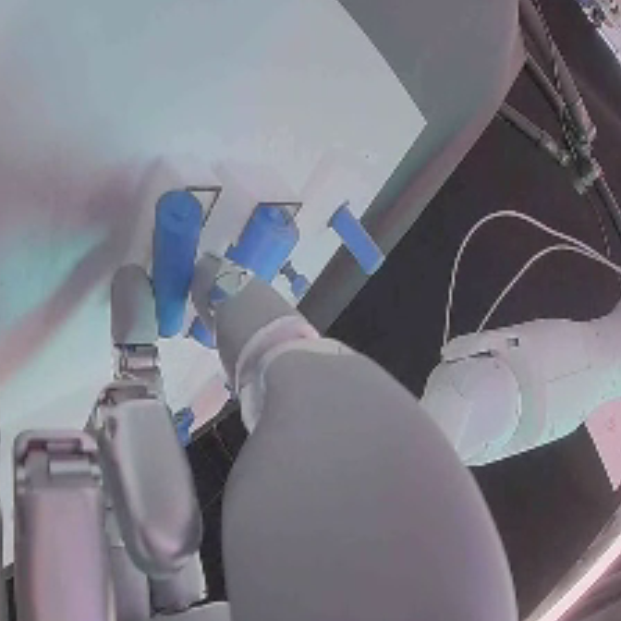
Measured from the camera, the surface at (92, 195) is 9.5 centimetres away.
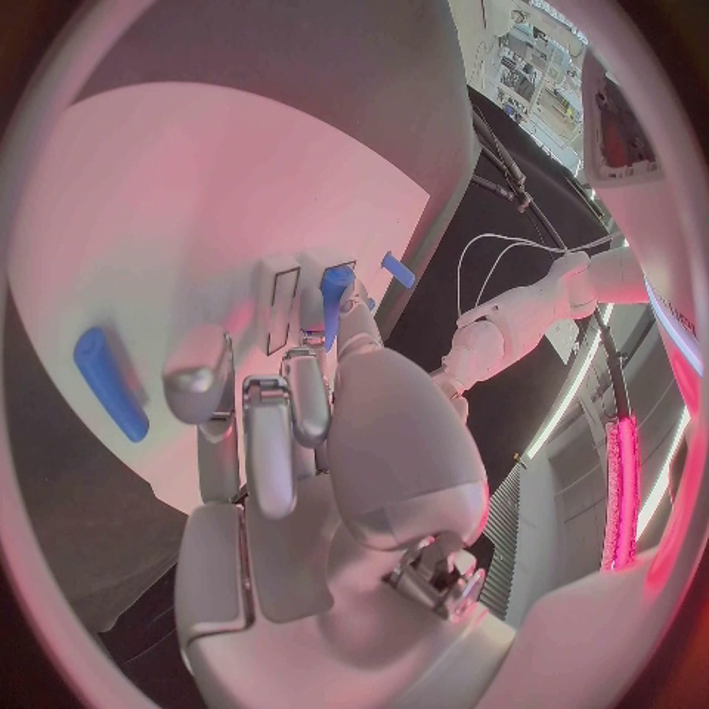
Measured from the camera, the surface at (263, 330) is 12.2 centimetres away.
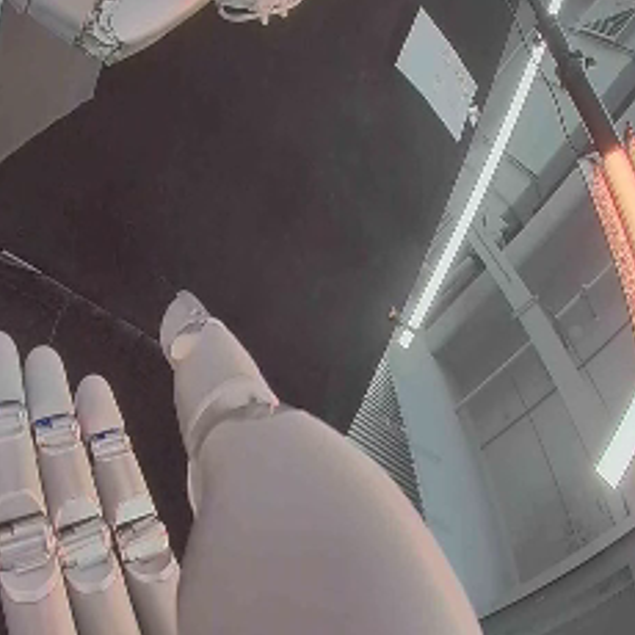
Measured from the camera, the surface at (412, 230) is 116.3 centimetres away.
